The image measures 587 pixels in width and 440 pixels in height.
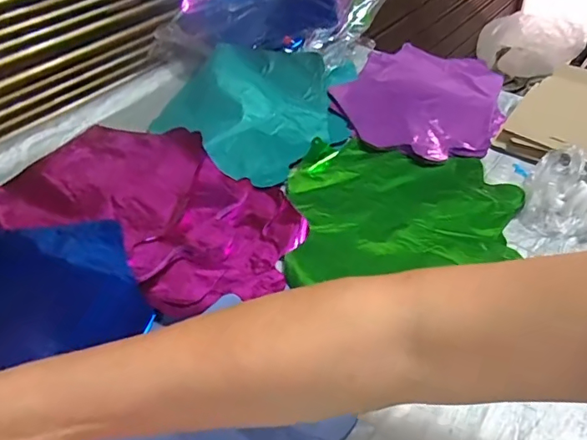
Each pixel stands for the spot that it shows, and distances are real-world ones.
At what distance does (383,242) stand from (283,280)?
10.9 centimetres

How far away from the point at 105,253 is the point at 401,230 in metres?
0.29

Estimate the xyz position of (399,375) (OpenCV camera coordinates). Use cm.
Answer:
(5.8, 8.4, 26.2)

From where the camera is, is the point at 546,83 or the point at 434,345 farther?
the point at 546,83

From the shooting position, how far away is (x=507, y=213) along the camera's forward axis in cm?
48.4

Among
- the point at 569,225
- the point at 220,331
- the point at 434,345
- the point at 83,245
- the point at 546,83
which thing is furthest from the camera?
the point at 546,83

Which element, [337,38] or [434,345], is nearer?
[434,345]

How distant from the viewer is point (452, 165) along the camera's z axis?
0.55m

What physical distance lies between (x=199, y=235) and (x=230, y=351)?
267 millimetres

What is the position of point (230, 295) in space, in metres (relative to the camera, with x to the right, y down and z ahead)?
(-0.054, 0.069, 0.464)

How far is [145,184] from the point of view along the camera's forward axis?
1.946 ft

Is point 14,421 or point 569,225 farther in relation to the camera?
point 569,225

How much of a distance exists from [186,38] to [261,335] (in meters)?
0.61

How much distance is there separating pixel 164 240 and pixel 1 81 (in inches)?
14.64

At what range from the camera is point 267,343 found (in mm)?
268

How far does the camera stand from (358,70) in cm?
73.8

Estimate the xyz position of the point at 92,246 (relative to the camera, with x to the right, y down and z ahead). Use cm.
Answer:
(-19.3, 2.6, 52.3)

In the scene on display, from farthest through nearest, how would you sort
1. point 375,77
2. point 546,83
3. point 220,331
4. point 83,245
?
1. point 546,83
2. point 375,77
3. point 83,245
4. point 220,331

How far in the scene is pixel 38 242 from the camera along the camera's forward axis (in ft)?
1.73

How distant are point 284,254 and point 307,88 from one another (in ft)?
0.88

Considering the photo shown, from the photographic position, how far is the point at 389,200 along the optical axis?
1.770ft

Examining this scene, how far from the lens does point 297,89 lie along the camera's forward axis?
0.66 m

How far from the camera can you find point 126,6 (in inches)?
30.62
